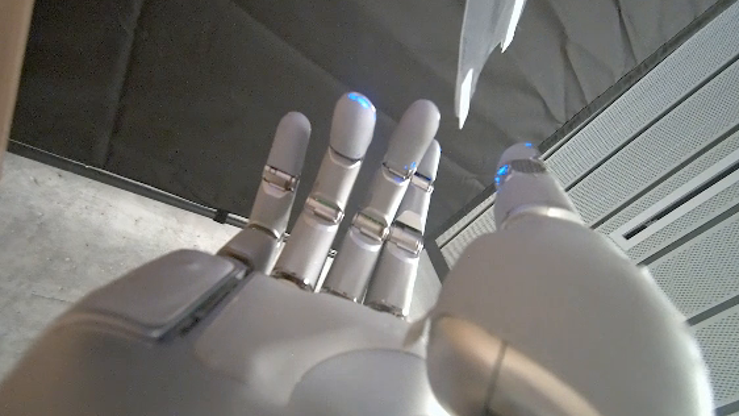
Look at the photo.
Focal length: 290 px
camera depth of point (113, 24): 40.1cm.
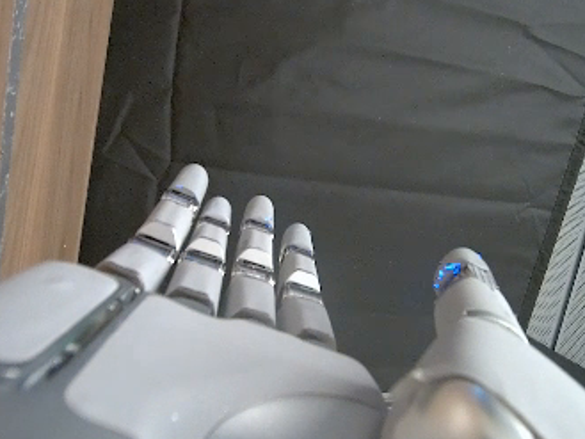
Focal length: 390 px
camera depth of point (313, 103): 61.3cm.
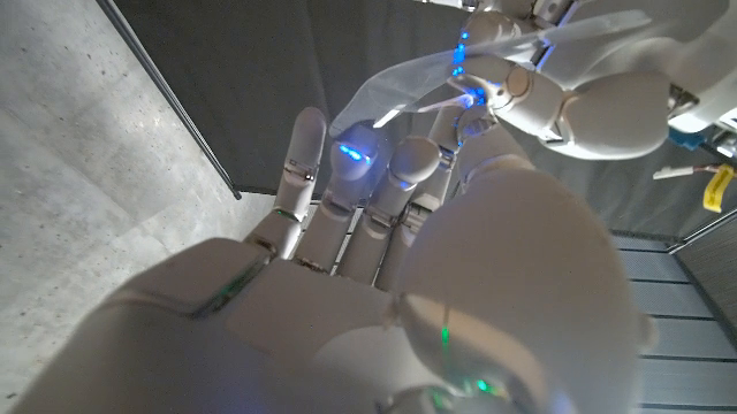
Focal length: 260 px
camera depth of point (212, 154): 76.7cm.
